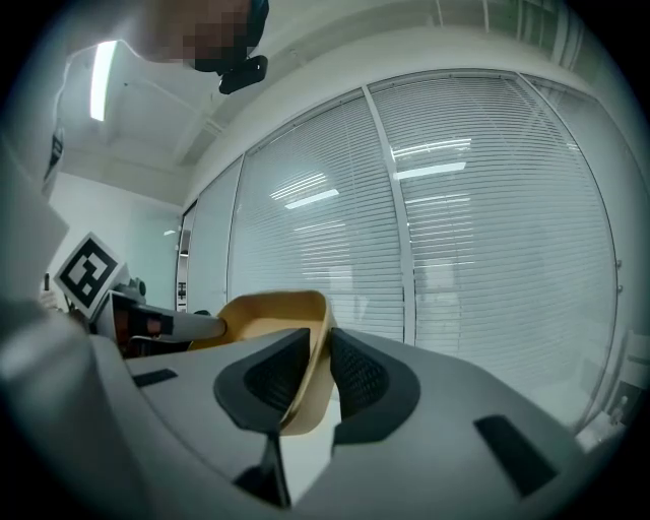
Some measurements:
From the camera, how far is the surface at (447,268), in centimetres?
Estimated at 40.9 cm.

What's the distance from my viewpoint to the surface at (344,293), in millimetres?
Maybe 572 mm.

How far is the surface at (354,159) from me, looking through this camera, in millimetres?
Somewhere near 616 mm.

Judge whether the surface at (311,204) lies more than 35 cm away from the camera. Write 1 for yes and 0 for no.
1

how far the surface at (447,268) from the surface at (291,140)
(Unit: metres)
approx 1.092 m

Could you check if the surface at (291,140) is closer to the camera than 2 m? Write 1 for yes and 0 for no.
1

